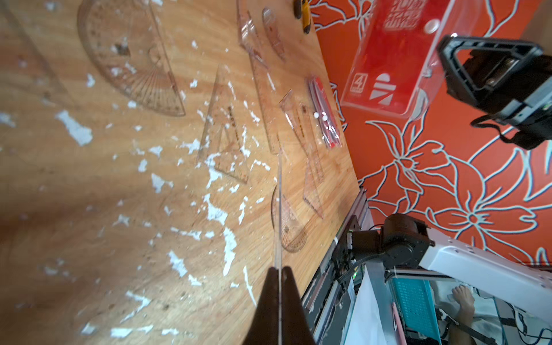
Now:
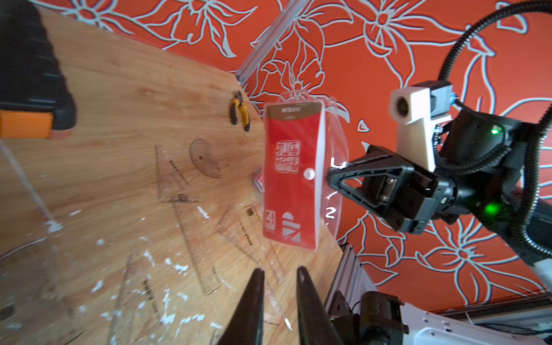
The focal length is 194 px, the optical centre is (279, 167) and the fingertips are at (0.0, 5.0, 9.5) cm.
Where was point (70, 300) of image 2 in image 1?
[174, 80]
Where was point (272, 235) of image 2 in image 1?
[356, 99]
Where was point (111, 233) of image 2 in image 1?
[202, 43]
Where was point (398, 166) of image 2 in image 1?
[528, 44]
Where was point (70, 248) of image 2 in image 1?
[169, 30]
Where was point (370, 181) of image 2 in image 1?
[483, 62]
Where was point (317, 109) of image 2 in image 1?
out of view
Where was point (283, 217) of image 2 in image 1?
[376, 79]
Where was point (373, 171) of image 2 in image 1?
[497, 44]
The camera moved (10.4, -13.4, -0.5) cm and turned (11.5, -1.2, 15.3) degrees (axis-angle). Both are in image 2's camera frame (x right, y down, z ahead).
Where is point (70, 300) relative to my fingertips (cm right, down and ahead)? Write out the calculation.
Match in image 1: (174, 80)
Lens distortion: small, but non-square pixels can throw off triangulation
Depth by eye ≈ 19.1 cm
Right of the camera ≈ -20.7 cm
Down from the camera ≈ 12.4 cm
From the fingertips = (right, down, depth) − fingertips = (-20.7, 12.4, 19.1) − (0.0, 5.0, 9.5) = (-20.7, 7.4, 9.6) cm
Between the fingers? no
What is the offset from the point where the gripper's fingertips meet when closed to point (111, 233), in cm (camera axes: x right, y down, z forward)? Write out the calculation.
Match in image 1: (202, 43)
Lens distortion: small, but non-square pixels can throw off triangulation
Depth by eye ≈ 24.0 cm
Right of the camera ≈ -20.8 cm
Down from the camera ≈ 7.8 cm
From the fingertips = (right, down, depth) − fingertips = (-20.8, 7.8, 24.0) − (0.0, 5.0, 9.5) = (-20.8, 2.8, 14.5) cm
Between the fingers? no
